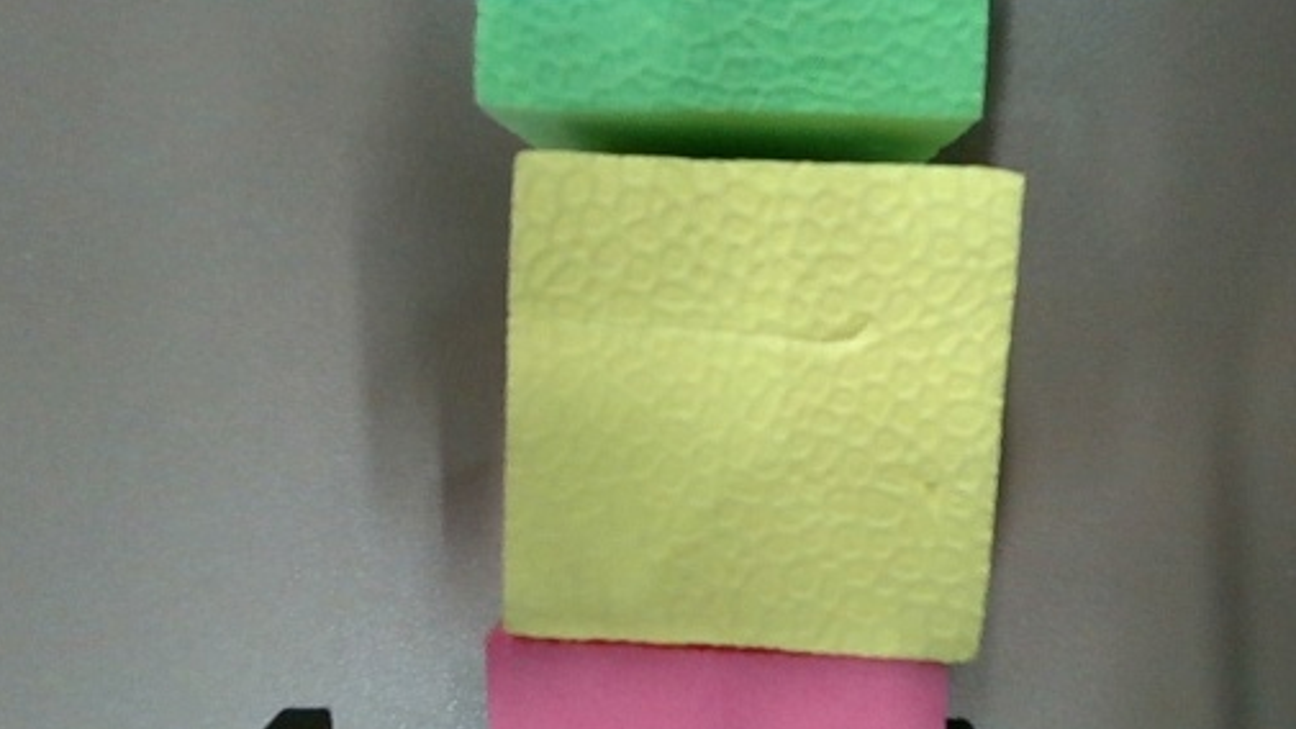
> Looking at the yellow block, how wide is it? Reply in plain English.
That'd be about 60 mm.
